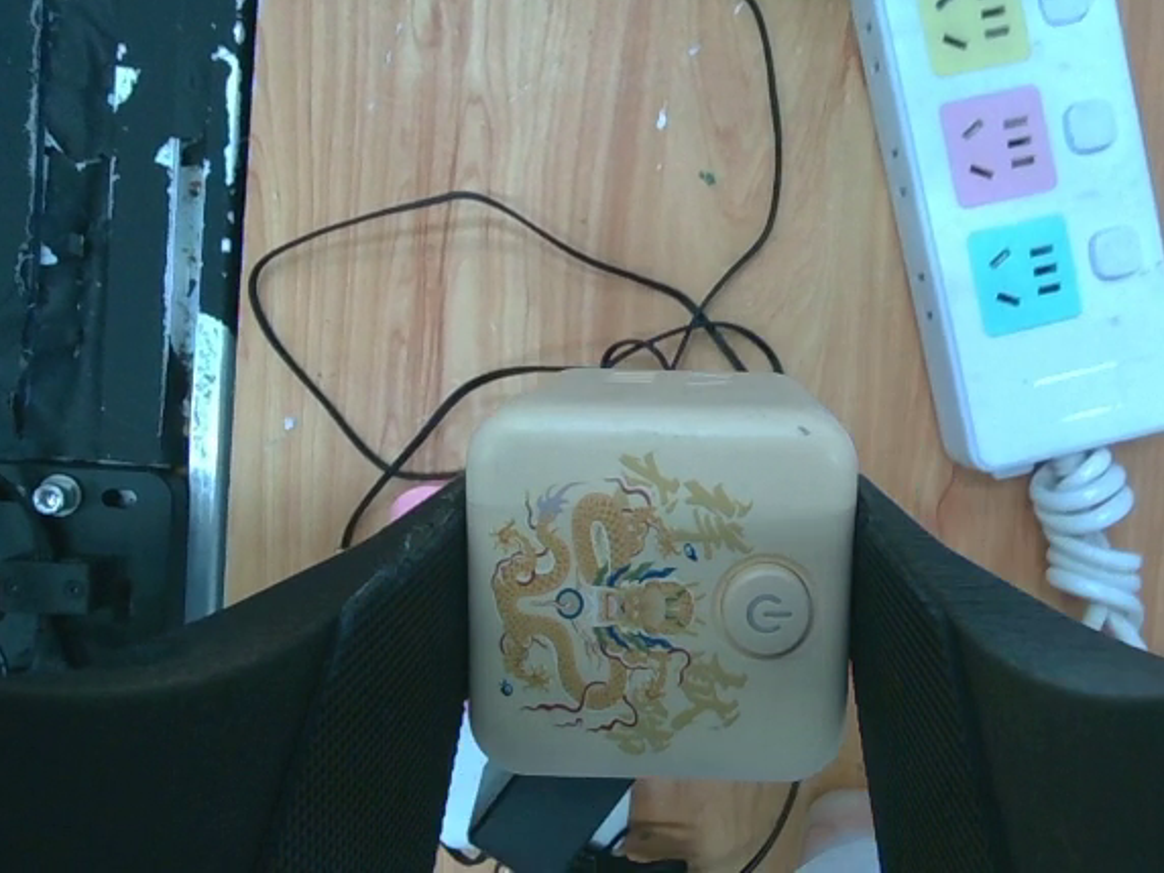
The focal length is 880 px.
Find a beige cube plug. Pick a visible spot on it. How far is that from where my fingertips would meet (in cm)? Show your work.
Where the fingertips would meet: at (665, 495), depth ≈ 14.9 cm
Beige cube plug: at (658, 578), depth ≈ 12.2 cm
Forward = object depth − fingertip depth = 12.2 − 14.9 = -2.7 cm
Right of the fingertips ≈ 0.0 cm
Down from the fingertips ≈ 0.8 cm
Straight-line distance = √(forward² + right² + down²) = √((-2.7)² + 0.0² + 0.8²) = 2.8 cm
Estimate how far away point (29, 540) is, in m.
0.289
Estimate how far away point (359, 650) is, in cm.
9.1
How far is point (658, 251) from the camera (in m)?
0.304
